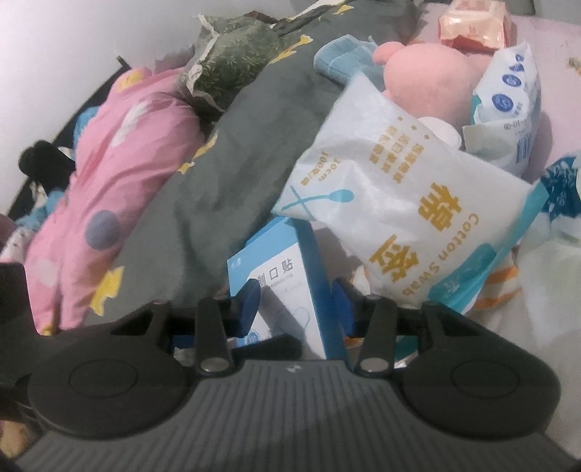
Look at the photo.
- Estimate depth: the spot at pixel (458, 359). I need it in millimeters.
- 53 millimeters.
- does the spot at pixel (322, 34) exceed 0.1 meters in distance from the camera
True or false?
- True.
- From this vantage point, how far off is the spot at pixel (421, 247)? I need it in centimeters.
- 10.2 centimeters.
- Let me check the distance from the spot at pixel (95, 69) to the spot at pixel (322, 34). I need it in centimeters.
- 216.1 centimeters.
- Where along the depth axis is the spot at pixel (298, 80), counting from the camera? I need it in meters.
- 0.287 meters.
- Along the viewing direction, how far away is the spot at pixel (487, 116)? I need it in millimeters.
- 114 millimeters.
